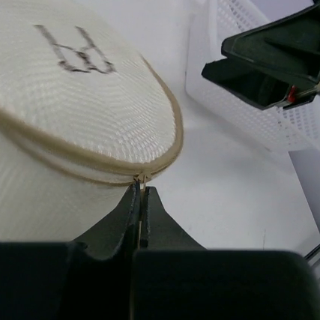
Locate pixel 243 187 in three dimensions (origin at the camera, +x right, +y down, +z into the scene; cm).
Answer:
(15.3, 5.1, 54.2)

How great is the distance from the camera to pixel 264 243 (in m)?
0.528

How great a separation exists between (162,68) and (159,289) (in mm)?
504

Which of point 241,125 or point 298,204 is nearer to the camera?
point 241,125

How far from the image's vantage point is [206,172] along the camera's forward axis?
0.488 m

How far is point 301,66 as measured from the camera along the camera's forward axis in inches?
9.31

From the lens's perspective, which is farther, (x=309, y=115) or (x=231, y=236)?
(x=309, y=115)

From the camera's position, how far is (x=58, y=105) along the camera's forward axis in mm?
140

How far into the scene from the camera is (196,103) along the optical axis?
0.532 meters

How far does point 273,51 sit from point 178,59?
0.326 m

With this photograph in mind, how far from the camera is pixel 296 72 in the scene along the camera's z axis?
23.4 cm

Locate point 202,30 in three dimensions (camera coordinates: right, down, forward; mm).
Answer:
(73, -220, 494)

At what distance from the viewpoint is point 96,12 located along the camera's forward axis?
0.444 metres

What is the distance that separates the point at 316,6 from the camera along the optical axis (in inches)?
9.08

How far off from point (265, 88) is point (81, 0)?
311 millimetres

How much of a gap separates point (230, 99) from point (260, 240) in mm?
254

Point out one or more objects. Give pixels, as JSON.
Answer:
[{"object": "tan zip", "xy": [165, 151]}]

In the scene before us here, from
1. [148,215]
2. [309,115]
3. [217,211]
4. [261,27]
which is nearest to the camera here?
[148,215]
